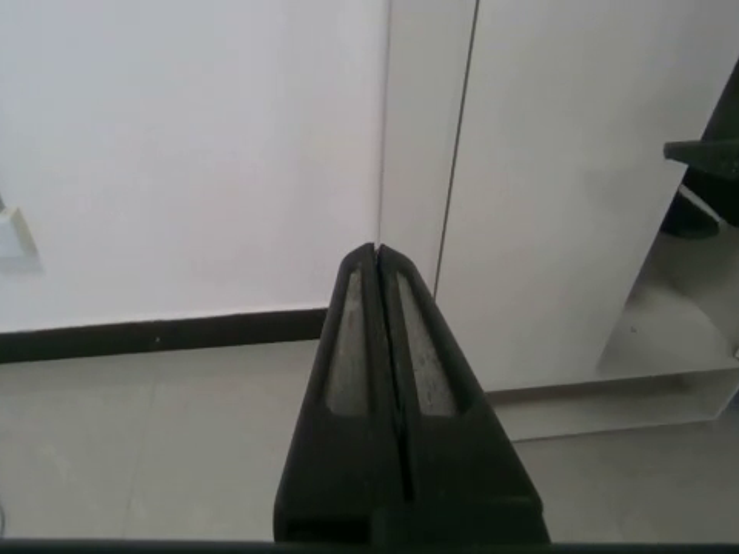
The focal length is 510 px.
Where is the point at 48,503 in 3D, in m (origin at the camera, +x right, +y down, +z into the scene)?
(-0.366, 0.259, 0.543)

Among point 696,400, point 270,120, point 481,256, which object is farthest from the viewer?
point 696,400

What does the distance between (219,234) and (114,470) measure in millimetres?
310

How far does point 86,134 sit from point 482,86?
1.383ft

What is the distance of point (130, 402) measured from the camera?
640mm

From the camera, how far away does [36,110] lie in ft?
1.649

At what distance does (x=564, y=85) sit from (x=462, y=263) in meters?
0.157

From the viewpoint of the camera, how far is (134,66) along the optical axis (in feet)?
1.644

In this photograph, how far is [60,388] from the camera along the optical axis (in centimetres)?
64.6

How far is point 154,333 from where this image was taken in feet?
2.192

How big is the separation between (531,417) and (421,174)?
0.409 m

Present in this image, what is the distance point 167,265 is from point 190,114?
196 mm

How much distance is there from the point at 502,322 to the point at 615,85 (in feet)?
0.742

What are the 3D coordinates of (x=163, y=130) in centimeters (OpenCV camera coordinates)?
(-22.6, -16.1, 53.9)

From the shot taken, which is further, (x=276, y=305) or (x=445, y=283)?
(x=276, y=305)

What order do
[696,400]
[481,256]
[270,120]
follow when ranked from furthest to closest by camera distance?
[696,400] > [270,120] > [481,256]

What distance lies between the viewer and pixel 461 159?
0.378 meters

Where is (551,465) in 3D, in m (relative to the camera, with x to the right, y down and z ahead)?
(0.226, 0.234, 0.636)

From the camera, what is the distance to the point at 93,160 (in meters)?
0.540

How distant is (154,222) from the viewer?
593mm

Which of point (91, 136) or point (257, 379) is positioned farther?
point (257, 379)

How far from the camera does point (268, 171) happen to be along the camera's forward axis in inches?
23.11

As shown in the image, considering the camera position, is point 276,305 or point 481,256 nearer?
point 481,256
